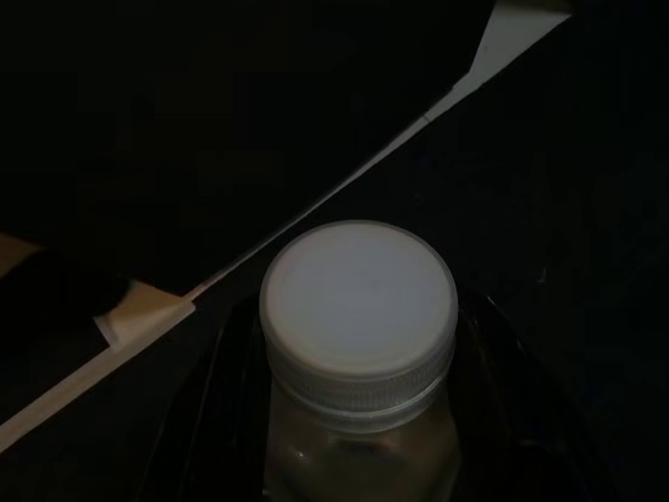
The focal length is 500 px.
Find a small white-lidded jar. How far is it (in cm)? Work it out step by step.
Pixel: (358, 299)
Endpoints: (269, 362), (451, 360)
Apparent size = √((451 - 269)² + (362 - 360)²) = 182 px
True size ≈ 2.9 cm
Distance from the camera = focal length × true size / apparent size = 500 × 2.9 / 182 = 8.0 cm
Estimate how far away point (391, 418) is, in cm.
7.8
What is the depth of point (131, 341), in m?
0.638
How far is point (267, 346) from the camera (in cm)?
8.1
